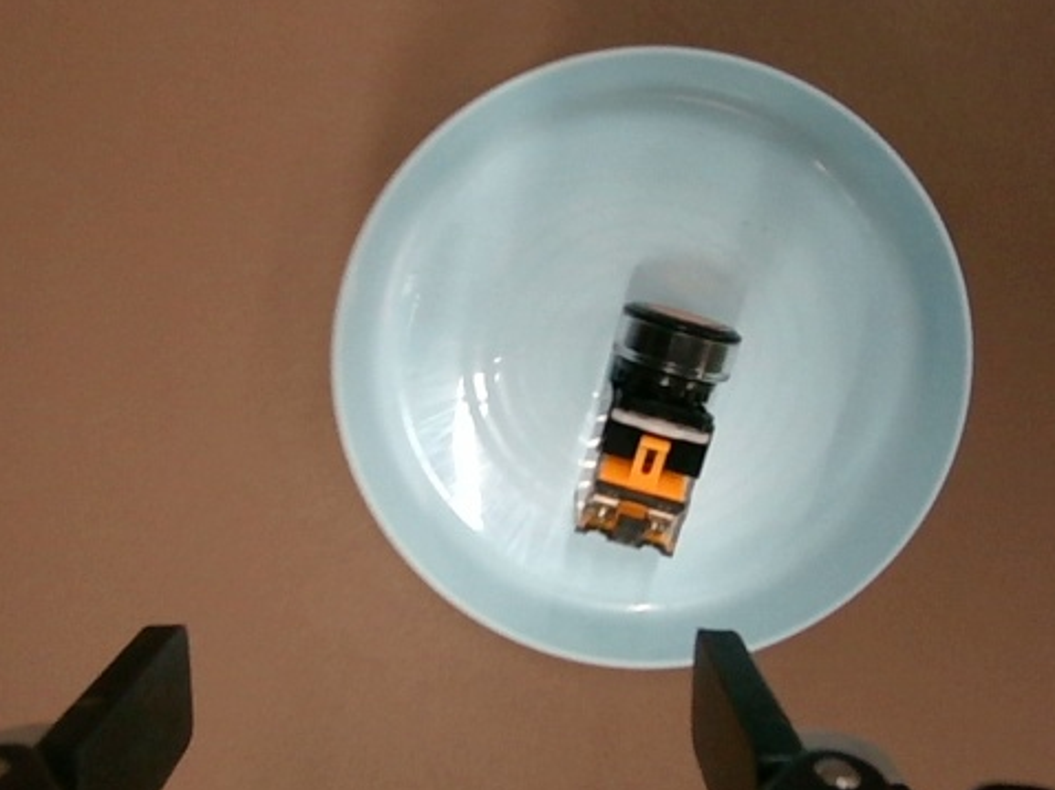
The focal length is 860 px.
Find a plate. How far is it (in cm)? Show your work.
Pixel: (678, 177)
Edge pixels: (332, 356), (970, 356)
Size in the image = 970 - 332 = 638 px
Real size ~ 18.6 cm
Depth = focal length * real size / size in the image = 860 * 18.6 / 638 = 25.1 cm
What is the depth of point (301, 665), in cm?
29.8
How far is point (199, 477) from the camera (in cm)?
28.9
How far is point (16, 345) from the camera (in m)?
0.286
